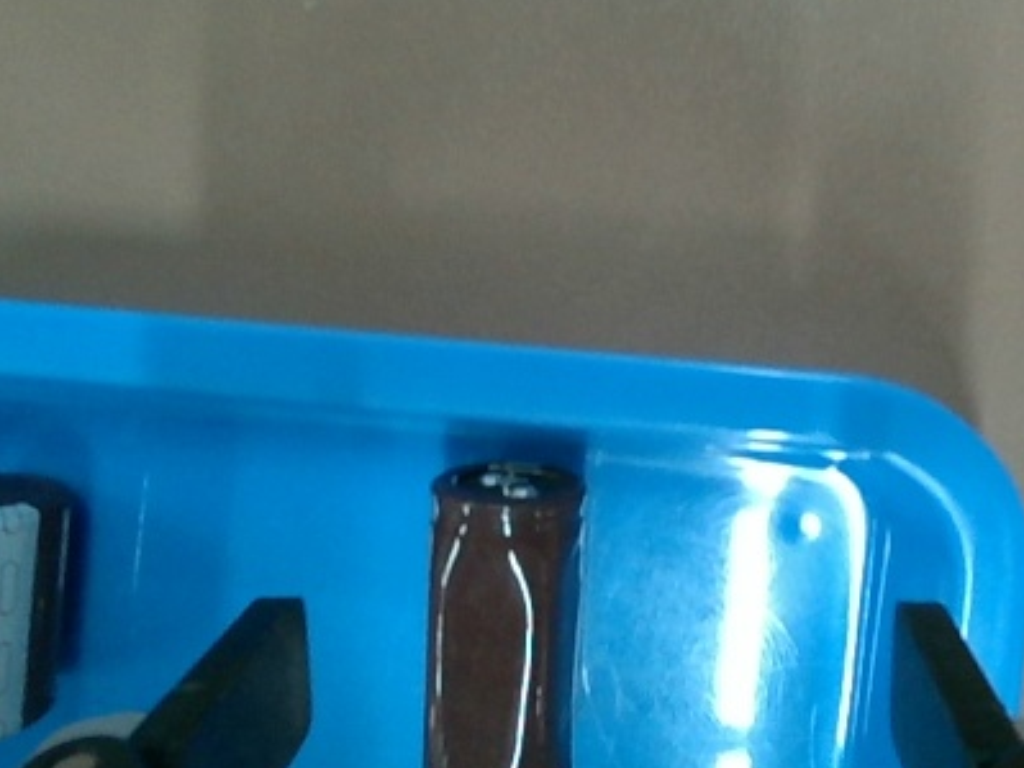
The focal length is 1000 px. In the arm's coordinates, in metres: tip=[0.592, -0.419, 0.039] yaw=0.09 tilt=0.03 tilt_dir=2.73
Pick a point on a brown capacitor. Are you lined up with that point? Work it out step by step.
Brown capacitor: pixel (509, 635)
Where the gripper would land: (619, 558)
Gap right in the image ≈ -0.018 m
Gap up in the image ≈ -0.004 m
Image right, in the arm's axes = (cos(yaw), sin(yaw)) = (cos(0.09), sin(0.09)) = (0.996, 0.090)
Image up, in the arm's axes = (-sin(yaw), cos(yaw)) = (-0.090, 0.996)
Move = gap right × image right + gap up × image up = -0.018 × (0.996, 0.090) + (-0.004) × (-0.090, 0.996) = (-0.018, -0.006) m
Target = tip + move = (0.592, -0.419) + (-0.018, -0.006) = (0.574, -0.425) m
Length of the move = √((-0.018)² + (-0.006)²) = 0.019 m
Lined up (within 0.02 m)? 0.019 < 0.02, so yes
